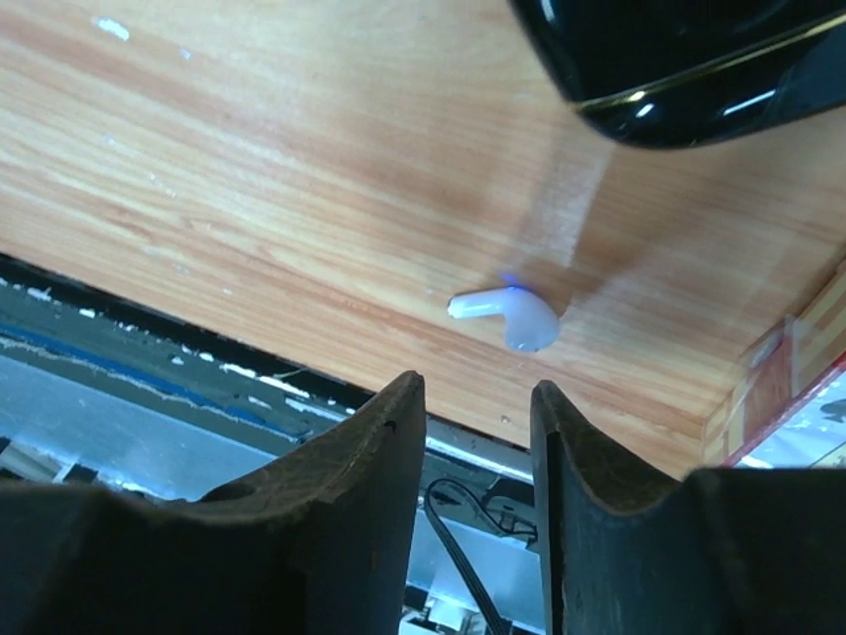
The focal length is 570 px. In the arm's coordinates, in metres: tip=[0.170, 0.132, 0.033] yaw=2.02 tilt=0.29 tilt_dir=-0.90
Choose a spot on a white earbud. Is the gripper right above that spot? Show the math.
White earbud: at (514, 303)
Where the gripper would land: (500, 317)
Error right in the image ≈ 0.006 m
Error up in the image ≈ 0.014 m
Image right, in the arm's axes = (cos(yaw), sin(yaw)) = (cos(2.02), sin(2.02)) = (-0.434, 0.901)
Image up, in the arm's axes = (-sin(yaw), cos(yaw)) = (-0.901, -0.434)
Move = error right × image right + error up × image up = 0.006 × (-0.434, 0.901) + 0.014 × (-0.901, -0.434) = (-0.015, -0.001) m
New position = tip + move = (0.170, 0.132) + (-0.015, -0.001) = (0.155, 0.131) m
Distance to move = √((-0.015)² + (-0.001)²) = 0.015 m
Lined up (within 0.02 m)? 0.015 < 0.02, so yes
